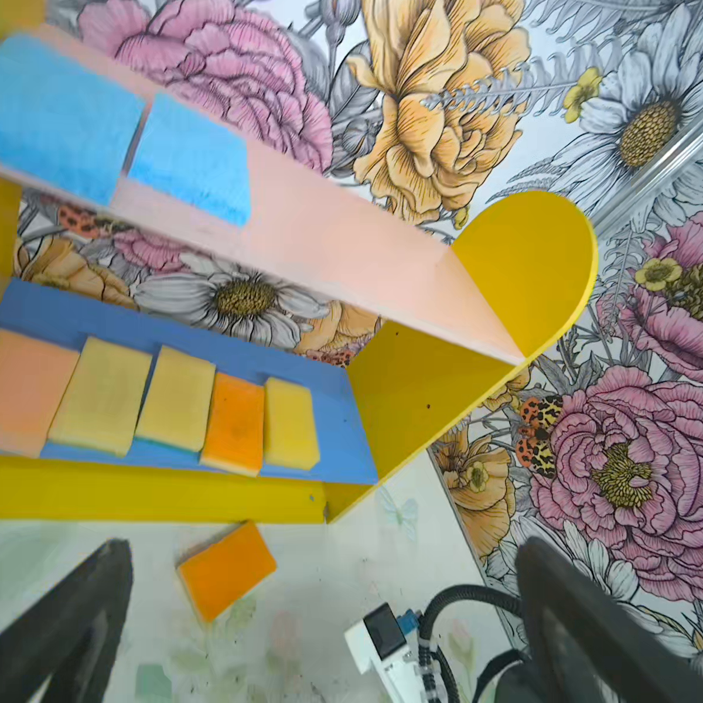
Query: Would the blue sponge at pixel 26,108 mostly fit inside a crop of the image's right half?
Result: No
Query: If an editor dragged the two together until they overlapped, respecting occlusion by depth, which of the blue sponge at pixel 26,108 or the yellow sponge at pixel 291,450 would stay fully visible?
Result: The blue sponge
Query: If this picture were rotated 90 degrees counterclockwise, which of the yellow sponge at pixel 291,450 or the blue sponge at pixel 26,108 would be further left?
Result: The blue sponge
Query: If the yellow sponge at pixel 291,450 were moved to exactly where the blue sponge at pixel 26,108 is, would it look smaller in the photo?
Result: No
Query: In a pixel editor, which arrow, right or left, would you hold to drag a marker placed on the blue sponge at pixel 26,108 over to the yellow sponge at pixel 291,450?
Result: Right
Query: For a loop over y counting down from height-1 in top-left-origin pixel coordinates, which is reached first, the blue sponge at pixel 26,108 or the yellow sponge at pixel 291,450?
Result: The yellow sponge
